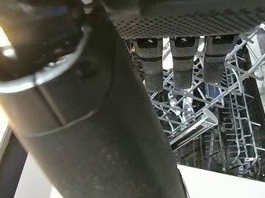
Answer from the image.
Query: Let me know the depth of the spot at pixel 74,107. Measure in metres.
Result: 0.053 m
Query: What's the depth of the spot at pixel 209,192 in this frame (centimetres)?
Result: 43.4 cm
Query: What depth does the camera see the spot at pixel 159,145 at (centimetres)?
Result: 6.7 cm
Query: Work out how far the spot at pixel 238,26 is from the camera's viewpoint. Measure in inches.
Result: 3.1 in
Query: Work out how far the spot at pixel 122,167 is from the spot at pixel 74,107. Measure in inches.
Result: 0.8 in
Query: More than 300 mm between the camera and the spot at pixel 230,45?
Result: no
